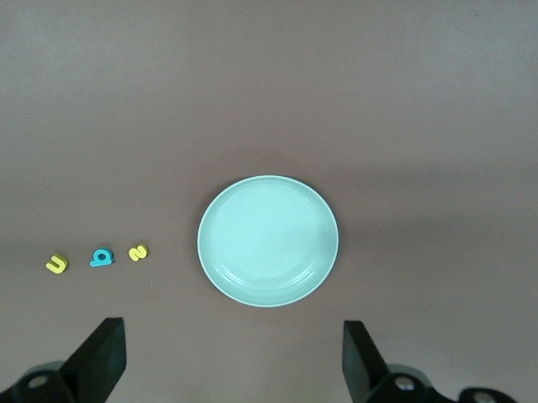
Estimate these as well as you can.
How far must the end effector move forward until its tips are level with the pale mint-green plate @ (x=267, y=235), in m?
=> 0.380 metres.
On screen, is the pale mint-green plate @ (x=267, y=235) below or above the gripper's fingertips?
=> In the 2D image, the pale mint-green plate @ (x=267, y=235) is above the gripper's fingertips.
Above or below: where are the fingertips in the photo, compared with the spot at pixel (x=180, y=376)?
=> In the photo, the fingertips are above the spot at pixel (x=180, y=376).
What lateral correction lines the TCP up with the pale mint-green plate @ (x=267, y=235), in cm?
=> Something like 2.2 centimetres to the right.
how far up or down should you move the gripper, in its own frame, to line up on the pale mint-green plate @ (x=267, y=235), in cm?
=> It's 4.6 centimetres down.
